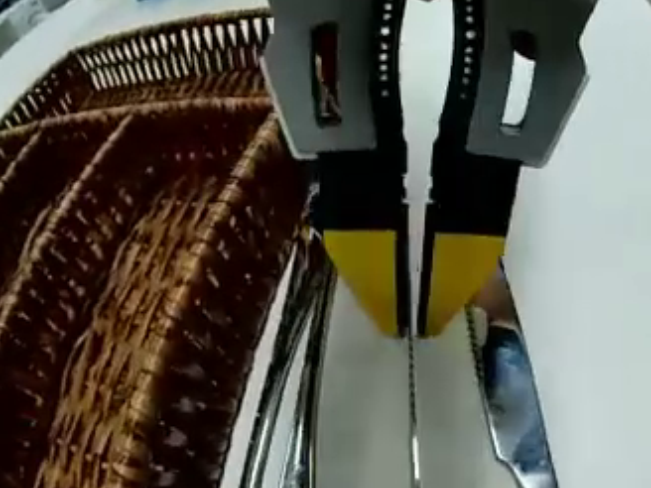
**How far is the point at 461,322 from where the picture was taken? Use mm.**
The point at 461,322 sits about 142 mm away.

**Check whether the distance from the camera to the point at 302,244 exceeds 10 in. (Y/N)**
N

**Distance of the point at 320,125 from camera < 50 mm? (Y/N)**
N

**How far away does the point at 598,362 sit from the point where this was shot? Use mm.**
123 mm.

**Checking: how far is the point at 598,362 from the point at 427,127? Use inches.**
5.6 in

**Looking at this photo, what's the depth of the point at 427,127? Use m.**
Depth: 0.210 m.

